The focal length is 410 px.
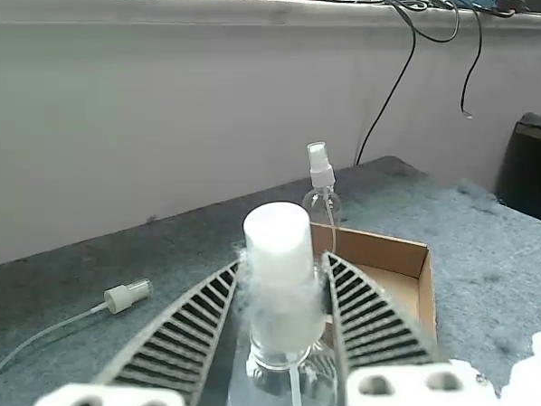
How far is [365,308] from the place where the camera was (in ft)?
0.338

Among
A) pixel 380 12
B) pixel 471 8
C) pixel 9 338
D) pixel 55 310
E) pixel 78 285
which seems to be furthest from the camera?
pixel 471 8

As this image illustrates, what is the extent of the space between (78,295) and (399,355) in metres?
0.390

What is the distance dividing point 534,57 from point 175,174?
0.978 meters

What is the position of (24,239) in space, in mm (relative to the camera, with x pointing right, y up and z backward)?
(-266, -39, -448)

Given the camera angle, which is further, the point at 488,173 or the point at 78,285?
the point at 488,173

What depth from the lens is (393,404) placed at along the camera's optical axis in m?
0.070

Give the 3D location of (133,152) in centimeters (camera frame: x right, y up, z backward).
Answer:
(-16.1, 6.0, -48.4)

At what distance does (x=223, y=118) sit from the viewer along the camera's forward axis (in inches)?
21.36

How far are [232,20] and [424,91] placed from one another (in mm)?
466

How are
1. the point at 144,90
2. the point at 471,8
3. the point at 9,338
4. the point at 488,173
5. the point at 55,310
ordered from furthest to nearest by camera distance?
the point at 488,173
the point at 471,8
the point at 144,90
the point at 55,310
the point at 9,338

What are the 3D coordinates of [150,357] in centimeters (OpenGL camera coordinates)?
(-2.6, -3.4, -9.0)

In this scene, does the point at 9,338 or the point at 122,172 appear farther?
the point at 122,172

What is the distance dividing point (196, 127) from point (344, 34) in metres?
0.268

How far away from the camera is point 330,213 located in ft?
1.403

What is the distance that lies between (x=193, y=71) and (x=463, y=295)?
1.301 ft

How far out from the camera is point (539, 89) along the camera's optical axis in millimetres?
1120

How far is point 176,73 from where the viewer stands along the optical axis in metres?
0.478

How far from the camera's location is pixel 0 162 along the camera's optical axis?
405mm

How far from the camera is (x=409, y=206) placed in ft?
2.011

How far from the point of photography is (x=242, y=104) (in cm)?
55.0

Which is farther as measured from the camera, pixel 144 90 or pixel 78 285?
pixel 144 90

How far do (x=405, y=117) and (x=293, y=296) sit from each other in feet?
2.438
